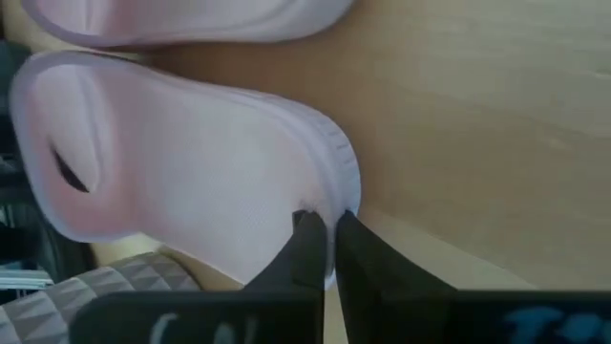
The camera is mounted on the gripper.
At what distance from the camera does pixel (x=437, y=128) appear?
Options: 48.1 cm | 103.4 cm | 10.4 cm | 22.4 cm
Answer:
10.4 cm
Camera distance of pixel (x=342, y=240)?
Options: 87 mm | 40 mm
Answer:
87 mm
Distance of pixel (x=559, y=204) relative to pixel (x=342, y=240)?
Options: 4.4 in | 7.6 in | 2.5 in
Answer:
2.5 in
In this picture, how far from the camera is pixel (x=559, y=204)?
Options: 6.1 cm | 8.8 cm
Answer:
8.8 cm
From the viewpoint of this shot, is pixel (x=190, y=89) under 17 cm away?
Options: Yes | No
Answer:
Yes
